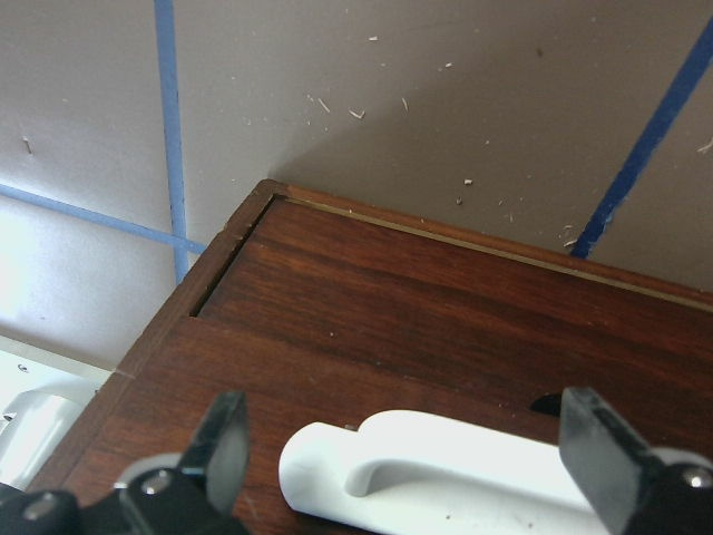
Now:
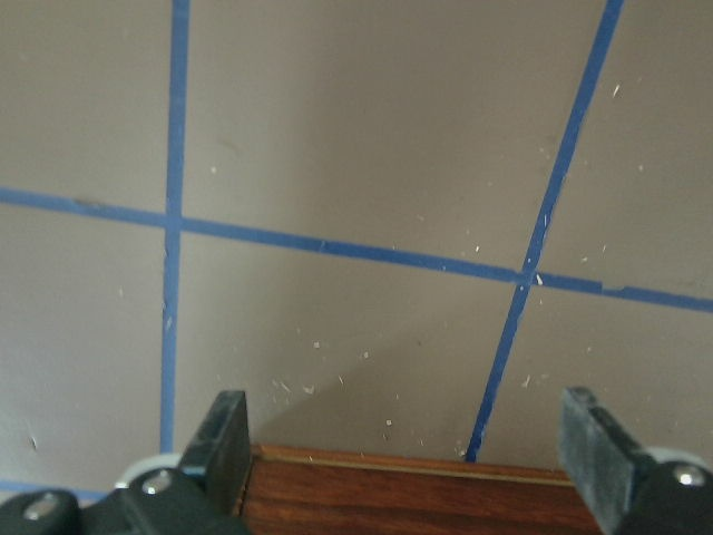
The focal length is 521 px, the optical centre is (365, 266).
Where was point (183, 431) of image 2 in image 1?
[194, 154]
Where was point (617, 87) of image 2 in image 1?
out of view
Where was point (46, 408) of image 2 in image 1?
[31, 99]
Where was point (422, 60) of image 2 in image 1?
out of view
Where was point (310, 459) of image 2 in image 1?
[351, 214]
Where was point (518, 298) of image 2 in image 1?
out of view
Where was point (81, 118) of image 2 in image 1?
out of view
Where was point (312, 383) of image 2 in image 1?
[362, 106]
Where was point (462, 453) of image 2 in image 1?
[570, 242]
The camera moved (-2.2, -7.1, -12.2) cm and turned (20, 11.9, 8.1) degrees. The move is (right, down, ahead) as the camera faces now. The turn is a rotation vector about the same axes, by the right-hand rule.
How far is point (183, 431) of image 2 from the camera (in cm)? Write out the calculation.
Match in image 1: (194, 154)
Lens distortion: small
With the camera's turn undone = (194, 154) rotated by (-20, -11.9, -8.1) degrees = (62, 372)
Disparity in x = 62 - 183 = -121 px
Pixels from centre = 62 - 365 = -303 px
Depth = (focal length × move right - pixels from centre × move ahead) / disparity = (521 × (-2.2) - (-303) × (-12.2)) / (-121) = (-1146.2 - 3696.6) / (-121) = -4842.8 / (-121) = 40.0 cm
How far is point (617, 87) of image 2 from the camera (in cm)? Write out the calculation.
Match in image 1: out of view, so can't triangulate
Depth ≈ 31.3 cm
